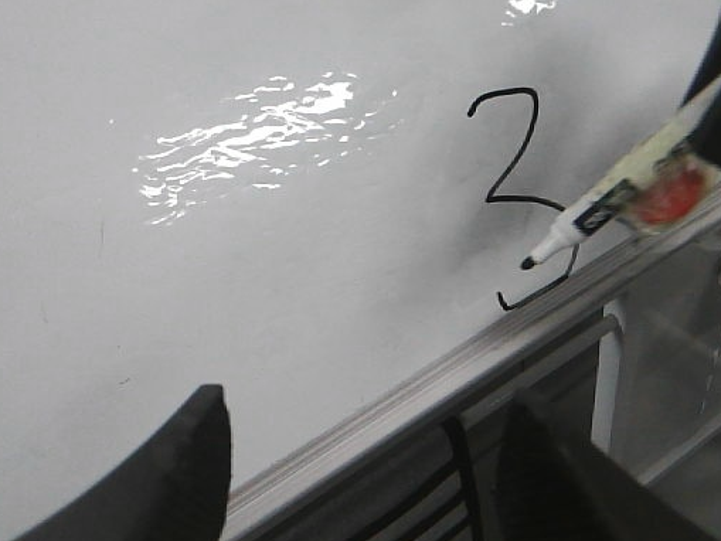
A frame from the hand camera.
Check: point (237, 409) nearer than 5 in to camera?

no

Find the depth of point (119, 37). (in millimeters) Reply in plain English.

Point (119, 37) appears at a camera distance of 281 mm.

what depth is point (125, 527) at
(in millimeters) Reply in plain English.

Point (125, 527) lies at roughly 73 mm from the camera.

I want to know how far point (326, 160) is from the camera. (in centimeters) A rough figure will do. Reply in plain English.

In camera coordinates, point (326, 160) has a depth of 31 cm.

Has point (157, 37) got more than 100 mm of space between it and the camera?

yes

